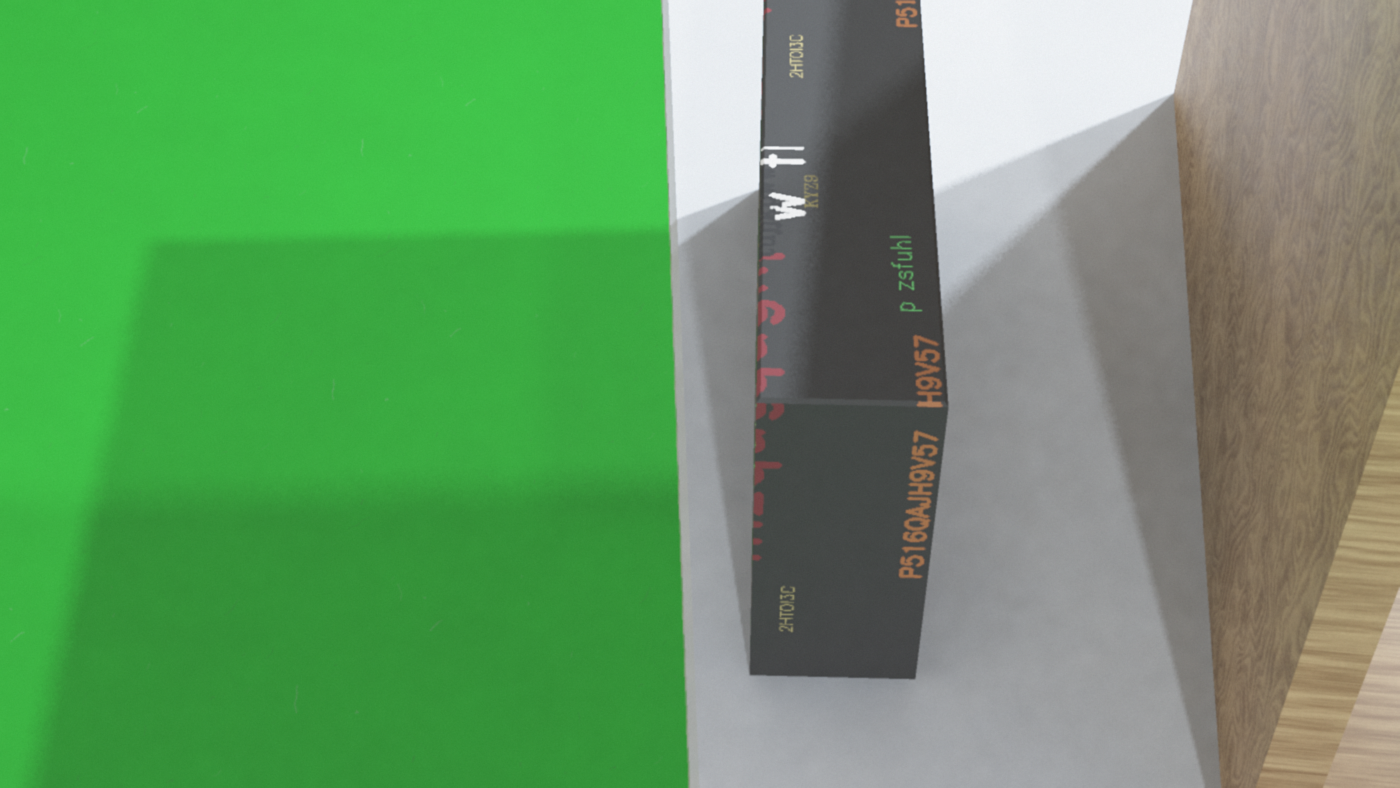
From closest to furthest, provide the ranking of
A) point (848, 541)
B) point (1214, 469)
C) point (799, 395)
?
1. point (799, 395)
2. point (848, 541)
3. point (1214, 469)

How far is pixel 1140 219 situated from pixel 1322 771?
0.213m

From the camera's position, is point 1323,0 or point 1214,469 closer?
point 1323,0

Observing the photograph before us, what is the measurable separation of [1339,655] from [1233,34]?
0.195 metres

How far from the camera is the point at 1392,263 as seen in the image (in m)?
0.346

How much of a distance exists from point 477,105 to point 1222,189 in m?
1.161

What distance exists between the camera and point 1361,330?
1.193ft

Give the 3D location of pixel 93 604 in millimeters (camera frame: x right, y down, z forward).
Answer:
(-373, 130, 1296)

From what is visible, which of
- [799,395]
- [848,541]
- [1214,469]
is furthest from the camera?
[1214,469]

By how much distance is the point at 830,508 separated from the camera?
1.438ft

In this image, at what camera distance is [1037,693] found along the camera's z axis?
479mm

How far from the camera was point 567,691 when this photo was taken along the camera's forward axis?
1251 mm

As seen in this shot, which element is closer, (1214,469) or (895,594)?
(895,594)

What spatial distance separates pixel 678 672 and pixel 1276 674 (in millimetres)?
864

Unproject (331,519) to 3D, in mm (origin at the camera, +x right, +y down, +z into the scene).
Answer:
(-235, 80, 1343)

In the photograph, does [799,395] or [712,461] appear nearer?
[799,395]

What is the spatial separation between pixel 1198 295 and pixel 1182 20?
140mm

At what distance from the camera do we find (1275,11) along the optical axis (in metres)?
0.471

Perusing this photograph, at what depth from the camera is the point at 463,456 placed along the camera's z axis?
1380mm

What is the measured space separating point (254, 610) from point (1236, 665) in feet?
3.042

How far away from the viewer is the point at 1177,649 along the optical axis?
19.18 inches

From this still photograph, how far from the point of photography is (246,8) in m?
1.719

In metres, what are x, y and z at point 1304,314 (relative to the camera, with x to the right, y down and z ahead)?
(0.118, -0.016, 0.413)
